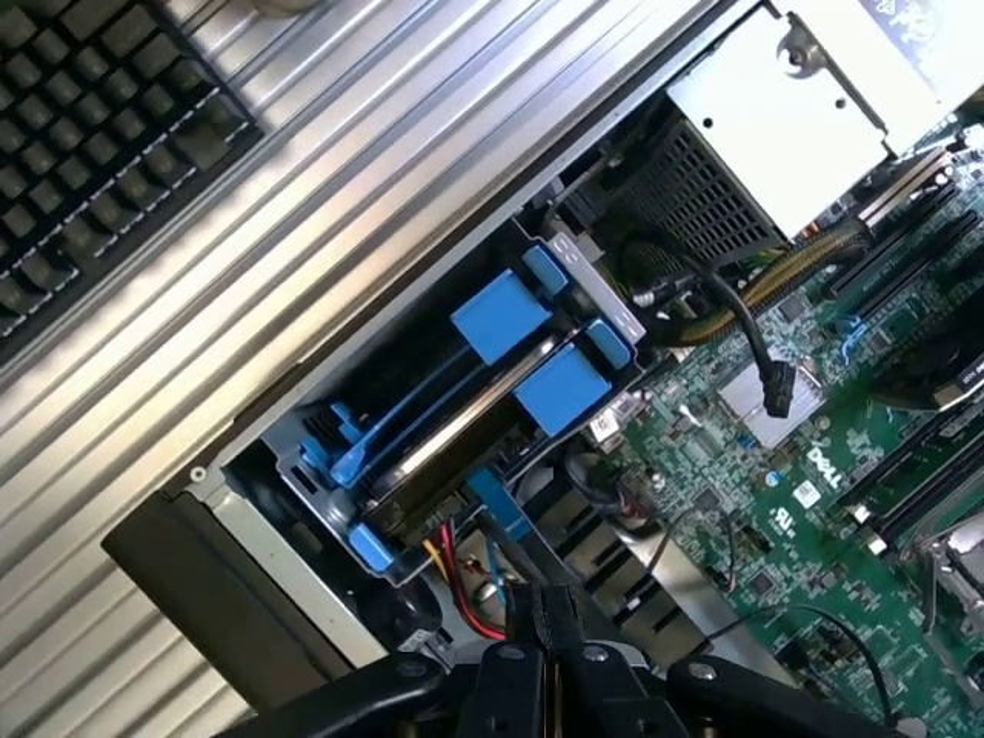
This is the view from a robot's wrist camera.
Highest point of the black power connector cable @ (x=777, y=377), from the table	0.110 m
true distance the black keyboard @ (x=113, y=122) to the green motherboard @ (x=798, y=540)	0.442 m
